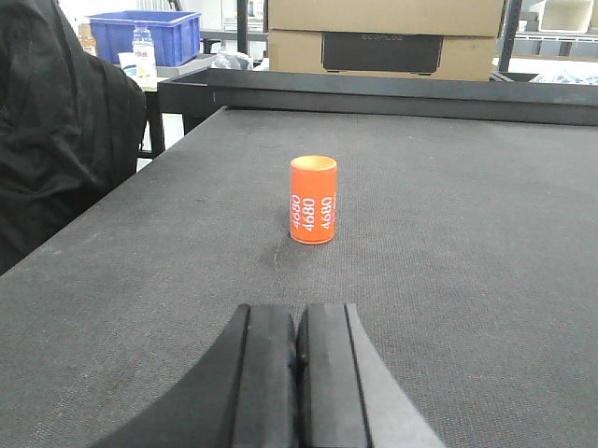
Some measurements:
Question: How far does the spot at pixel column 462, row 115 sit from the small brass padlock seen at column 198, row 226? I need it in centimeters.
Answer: I can't find the small brass padlock in this picture.

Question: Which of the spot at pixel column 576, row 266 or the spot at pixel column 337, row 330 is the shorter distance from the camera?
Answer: The spot at pixel column 337, row 330

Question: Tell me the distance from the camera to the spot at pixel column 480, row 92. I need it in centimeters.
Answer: 96.2cm

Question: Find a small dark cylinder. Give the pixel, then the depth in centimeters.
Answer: I don't see any small dark cylinder in this image.

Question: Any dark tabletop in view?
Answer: Yep

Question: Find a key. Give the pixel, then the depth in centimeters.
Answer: No key in view, so I can't say.

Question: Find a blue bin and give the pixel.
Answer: column 177, row 35

